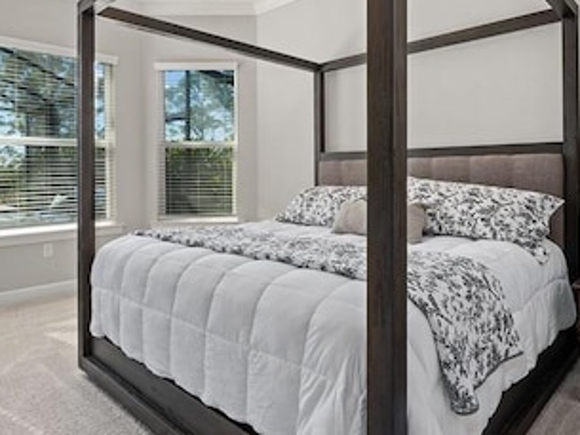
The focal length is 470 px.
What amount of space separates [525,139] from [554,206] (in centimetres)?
54

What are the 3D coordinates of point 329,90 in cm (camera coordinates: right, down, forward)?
(35, -112, 398)

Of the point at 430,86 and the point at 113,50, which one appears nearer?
the point at 430,86

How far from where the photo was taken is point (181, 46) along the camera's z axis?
4.54 m

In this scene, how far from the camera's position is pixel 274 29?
14.6 ft

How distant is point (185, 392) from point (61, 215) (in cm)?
303

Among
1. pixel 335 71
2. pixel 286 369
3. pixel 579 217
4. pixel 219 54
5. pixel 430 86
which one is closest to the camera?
pixel 286 369

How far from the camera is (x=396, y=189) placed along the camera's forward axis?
107 cm

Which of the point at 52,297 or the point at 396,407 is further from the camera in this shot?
the point at 52,297

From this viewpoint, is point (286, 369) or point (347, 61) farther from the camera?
point (347, 61)

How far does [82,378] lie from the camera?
259 centimetres

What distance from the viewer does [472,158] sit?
118 inches

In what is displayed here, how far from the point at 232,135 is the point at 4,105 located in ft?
6.61

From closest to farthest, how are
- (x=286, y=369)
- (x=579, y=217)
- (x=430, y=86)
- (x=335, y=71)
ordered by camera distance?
(x=286, y=369)
(x=579, y=217)
(x=430, y=86)
(x=335, y=71)

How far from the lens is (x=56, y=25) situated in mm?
4035

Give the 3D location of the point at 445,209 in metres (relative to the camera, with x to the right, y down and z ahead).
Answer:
(0.87, -0.06, 2.63)

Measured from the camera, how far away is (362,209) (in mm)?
2692

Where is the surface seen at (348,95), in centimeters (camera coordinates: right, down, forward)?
(49, -104, 385)

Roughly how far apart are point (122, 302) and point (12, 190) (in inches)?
98.6

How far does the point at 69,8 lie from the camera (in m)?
4.12

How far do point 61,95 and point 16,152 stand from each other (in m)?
0.64

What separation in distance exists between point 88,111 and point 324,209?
5.19 ft

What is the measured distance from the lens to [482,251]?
212cm
